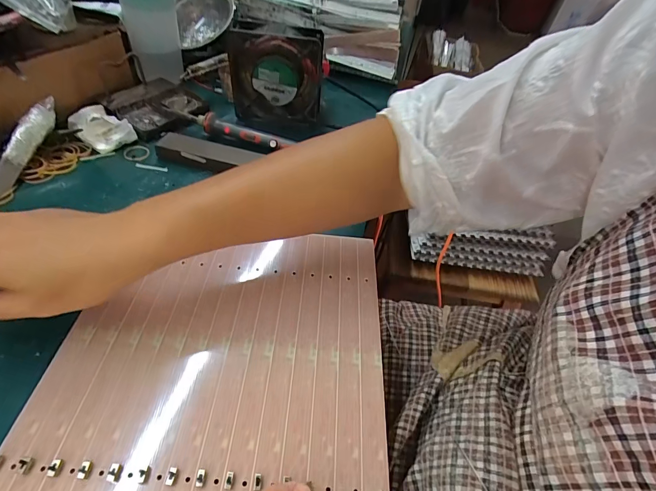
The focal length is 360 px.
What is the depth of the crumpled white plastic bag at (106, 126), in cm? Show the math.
Edge pixels: (80, 109), (130, 143)
Physical size ≈ 7.8 cm
Size in pixels = √((130 − 80)² + (143 − 109)²) = 60 px
Distance from the camera = focal length × physical size ÷ size in pixels = 360 × 7.8 ÷ 60 = 46.8 cm
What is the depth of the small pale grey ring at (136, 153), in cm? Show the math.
Edge pixels: (122, 153), (150, 153)
Physical size ≈ 3.5 cm
Size in pixels = 150 − 122 = 28 px
Distance from the camera = focal length × physical size ÷ size in pixels = 360 × 3.5 ÷ 28 = 45.0 cm
